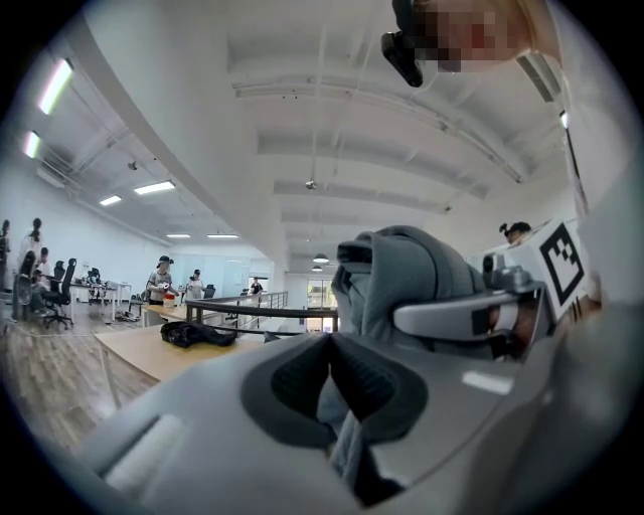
[INFO] point x=334, y=214 depth (from camera): 513 cm
[INFO] depth of point x=255, y=261: 567 cm
[INFO] further back: point x=417, y=173 or point x=240, y=277: Point x=240, y=277
[INFO] estimated depth of point x=325, y=211: 495 cm
[INFO] estimated depth of point x=400, y=207: 442 cm
